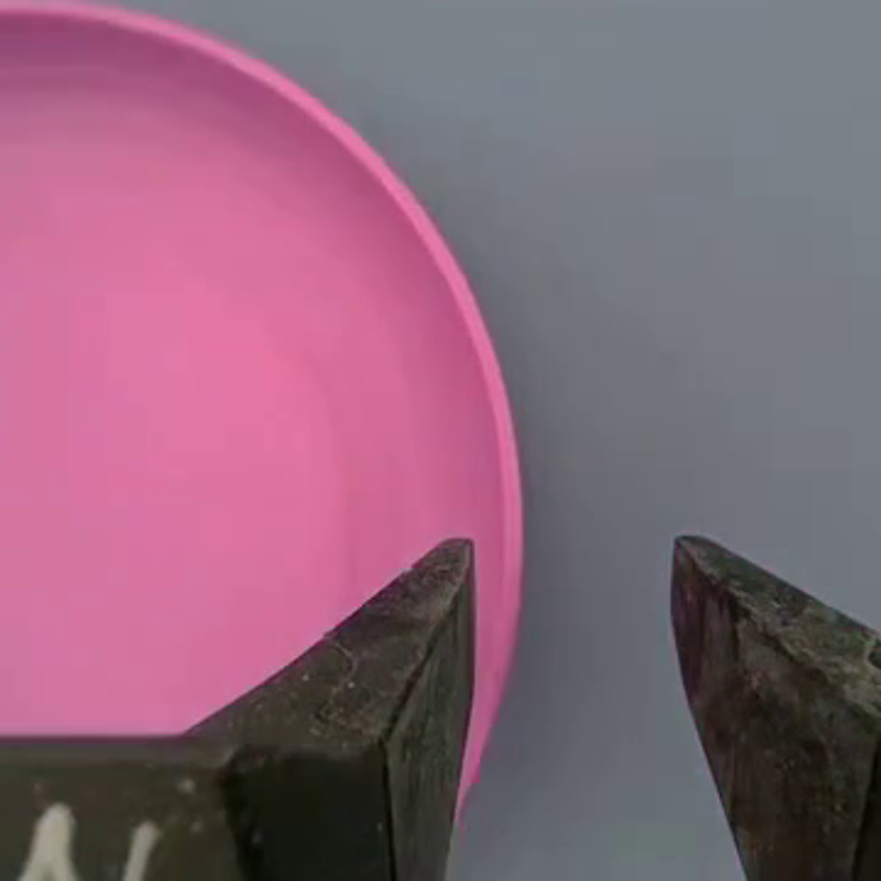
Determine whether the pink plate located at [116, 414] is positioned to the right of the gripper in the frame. Nope.
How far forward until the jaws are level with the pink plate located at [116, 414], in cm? About 6.0 centimetres, forward only.
